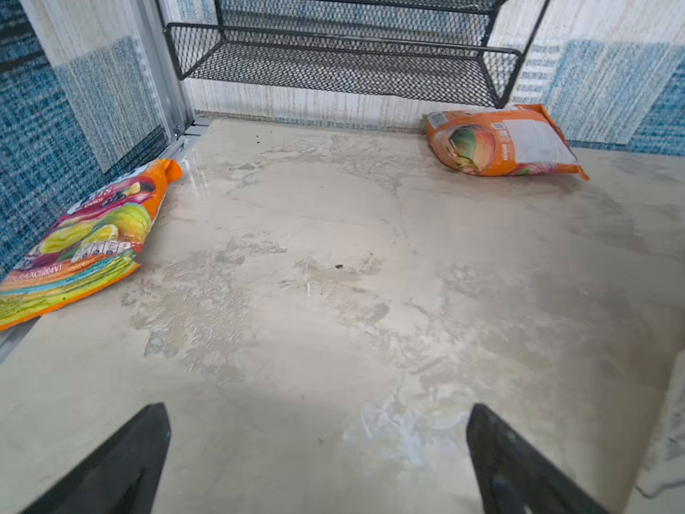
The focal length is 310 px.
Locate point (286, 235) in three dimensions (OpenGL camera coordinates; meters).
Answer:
(-0.053, 0.019, -0.275)

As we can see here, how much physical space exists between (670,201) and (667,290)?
14.1 cm

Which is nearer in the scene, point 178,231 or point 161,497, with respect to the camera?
point 161,497

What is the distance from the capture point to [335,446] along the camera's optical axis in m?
0.171

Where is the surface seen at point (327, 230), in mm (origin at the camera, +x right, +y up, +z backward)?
(-16, 24, -284)

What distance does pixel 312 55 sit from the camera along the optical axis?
1.173 ft

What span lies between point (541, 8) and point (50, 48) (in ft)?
1.694

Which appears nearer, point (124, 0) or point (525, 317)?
point (525, 317)

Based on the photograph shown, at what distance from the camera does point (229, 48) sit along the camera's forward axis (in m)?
0.352

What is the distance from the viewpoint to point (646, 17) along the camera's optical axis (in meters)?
0.363

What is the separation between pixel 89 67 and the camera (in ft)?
0.988

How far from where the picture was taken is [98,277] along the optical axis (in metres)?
0.197

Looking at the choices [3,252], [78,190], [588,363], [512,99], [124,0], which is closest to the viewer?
[588,363]

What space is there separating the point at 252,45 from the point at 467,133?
0.891 ft

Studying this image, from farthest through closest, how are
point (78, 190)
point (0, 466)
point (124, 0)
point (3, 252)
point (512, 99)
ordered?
point (512, 99)
point (124, 0)
point (78, 190)
point (3, 252)
point (0, 466)

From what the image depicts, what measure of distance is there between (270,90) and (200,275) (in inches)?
12.01

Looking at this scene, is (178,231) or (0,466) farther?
(178,231)

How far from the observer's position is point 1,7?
0.215 metres

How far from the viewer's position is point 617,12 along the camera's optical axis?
1.183 feet

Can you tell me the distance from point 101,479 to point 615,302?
0.318 m

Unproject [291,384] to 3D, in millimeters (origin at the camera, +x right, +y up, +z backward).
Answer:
(-33, -72, -190)

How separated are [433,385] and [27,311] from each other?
283mm

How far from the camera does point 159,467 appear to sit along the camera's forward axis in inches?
3.47
